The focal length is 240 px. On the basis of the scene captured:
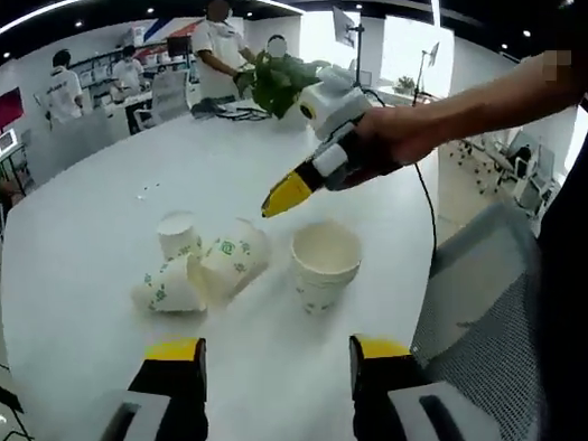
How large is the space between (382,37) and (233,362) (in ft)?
19.628

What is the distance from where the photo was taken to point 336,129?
25.8 centimetres

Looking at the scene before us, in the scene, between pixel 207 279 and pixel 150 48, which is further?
pixel 150 48

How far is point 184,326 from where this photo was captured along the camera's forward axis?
10.00 inches

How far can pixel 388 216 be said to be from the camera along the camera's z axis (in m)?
0.460

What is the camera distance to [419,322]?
0.302 meters

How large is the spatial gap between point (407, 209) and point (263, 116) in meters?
0.777

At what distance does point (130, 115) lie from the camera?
2050 millimetres

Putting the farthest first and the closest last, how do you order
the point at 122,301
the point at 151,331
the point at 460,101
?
the point at 122,301, the point at 151,331, the point at 460,101

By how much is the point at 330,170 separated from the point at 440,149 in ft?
14.148

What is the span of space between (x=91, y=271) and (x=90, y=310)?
8.7 cm

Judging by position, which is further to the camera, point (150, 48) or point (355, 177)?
point (150, 48)

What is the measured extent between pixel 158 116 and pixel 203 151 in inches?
71.71

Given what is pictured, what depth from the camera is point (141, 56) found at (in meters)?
3.331

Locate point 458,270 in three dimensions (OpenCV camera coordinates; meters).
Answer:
(0.278, 0.080, 0.321)

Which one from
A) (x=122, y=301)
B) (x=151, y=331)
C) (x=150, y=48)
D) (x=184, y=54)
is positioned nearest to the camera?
(x=151, y=331)

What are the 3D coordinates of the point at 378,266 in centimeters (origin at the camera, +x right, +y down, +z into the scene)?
(13.4, 7.2, 35.4)

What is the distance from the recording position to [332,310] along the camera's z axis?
29.2 cm

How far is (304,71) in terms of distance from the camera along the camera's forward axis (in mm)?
710

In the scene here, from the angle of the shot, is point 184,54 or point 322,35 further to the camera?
point 322,35

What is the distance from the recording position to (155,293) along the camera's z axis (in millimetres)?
230

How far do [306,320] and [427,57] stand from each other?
11.248 ft

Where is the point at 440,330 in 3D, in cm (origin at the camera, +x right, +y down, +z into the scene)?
(22.8, 16.4, 28.2)
